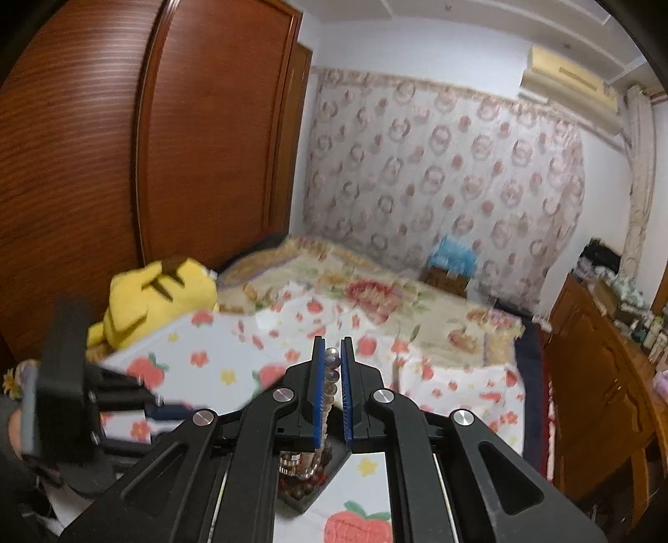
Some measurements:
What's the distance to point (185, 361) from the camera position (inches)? 14.3 inches
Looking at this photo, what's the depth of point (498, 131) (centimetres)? 133.0 centimetres
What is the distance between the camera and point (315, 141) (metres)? 2.025 metres
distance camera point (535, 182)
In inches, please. 52.1 inches
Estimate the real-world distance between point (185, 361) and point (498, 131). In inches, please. 83.5 inches
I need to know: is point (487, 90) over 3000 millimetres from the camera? no
